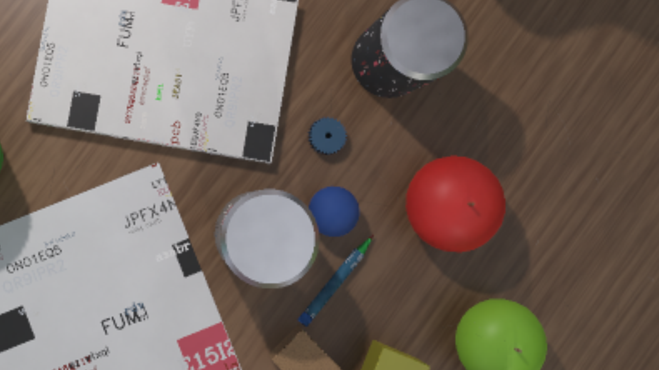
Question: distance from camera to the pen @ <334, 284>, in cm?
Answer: 78.0

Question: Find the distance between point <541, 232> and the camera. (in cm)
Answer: 82.2

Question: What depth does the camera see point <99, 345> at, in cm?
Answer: 75.5

